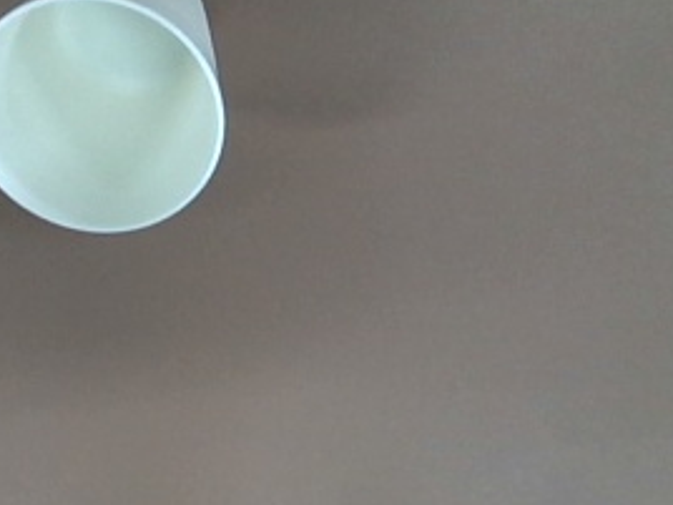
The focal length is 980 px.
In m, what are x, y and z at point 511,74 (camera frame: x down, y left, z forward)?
(-0.064, -0.061, 0.366)

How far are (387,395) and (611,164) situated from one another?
13.8 cm

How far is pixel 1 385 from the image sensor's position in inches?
17.07

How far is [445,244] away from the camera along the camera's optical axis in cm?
40.4

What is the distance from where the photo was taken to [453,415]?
0.453 metres

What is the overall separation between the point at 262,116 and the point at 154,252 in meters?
0.076

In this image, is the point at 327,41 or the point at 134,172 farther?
the point at 327,41

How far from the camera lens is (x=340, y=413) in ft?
1.476

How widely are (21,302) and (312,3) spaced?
0.180m

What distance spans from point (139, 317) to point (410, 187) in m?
0.128

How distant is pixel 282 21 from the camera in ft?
1.146

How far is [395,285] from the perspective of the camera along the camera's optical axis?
414mm

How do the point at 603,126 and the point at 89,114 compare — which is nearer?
the point at 89,114

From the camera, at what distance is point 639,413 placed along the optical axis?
17.98 inches

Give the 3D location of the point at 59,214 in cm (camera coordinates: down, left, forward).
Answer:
(-1.2, 8.6, 29.3)

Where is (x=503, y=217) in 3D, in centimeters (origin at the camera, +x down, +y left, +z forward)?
(-1.4, -6.3, 39.8)

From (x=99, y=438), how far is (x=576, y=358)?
218mm

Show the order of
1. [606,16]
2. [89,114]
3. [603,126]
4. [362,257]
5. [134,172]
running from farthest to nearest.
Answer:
[362,257] > [603,126] > [606,16] > [89,114] > [134,172]

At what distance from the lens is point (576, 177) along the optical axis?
39.0 centimetres

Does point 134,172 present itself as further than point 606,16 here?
No

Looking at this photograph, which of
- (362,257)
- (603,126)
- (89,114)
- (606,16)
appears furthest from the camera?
(362,257)

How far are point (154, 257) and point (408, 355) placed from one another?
119 millimetres

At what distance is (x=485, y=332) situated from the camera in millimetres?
429
